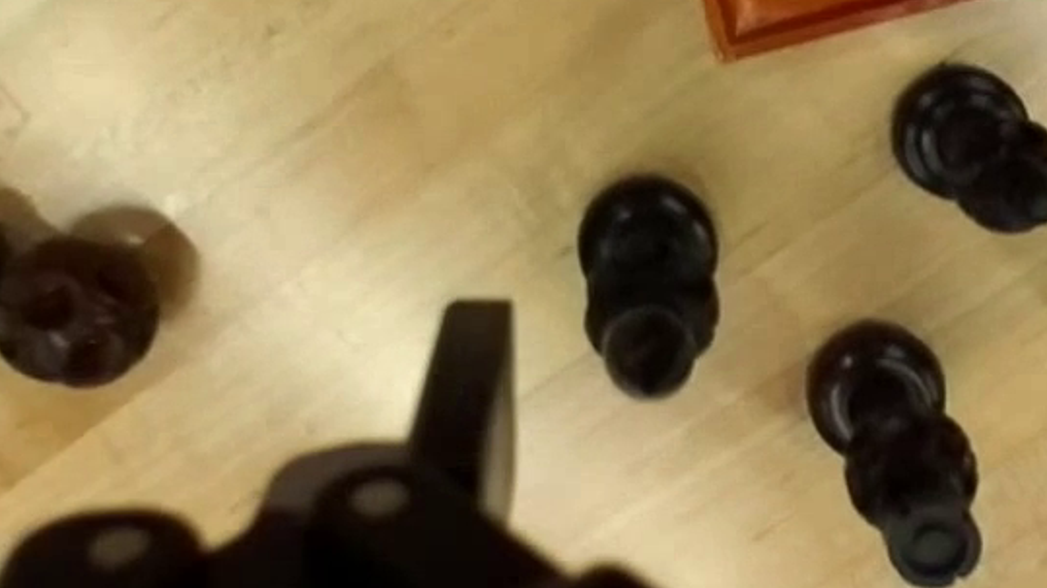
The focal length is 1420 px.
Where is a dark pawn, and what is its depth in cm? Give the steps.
Pixel: (647, 245)
Edge pixels: (588, 289), (714, 286)
Size in the image = sqrt((714 - 588)^2 + (289 - 286)^2) = 126 px
Actual size: about 2.3 cm
Distance from the camera = focal length * actual size / size in the image = 1420 * 2.3 / 126 = 25.9 cm
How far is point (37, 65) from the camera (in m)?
0.309
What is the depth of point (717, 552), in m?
0.335
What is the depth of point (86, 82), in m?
0.309
